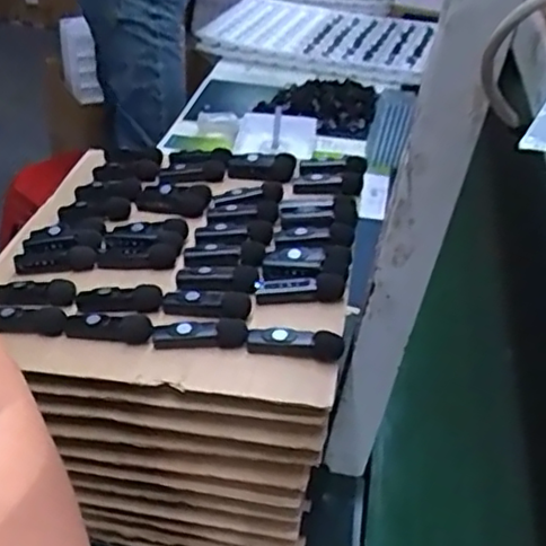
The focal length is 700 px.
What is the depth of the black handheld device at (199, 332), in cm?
48.2
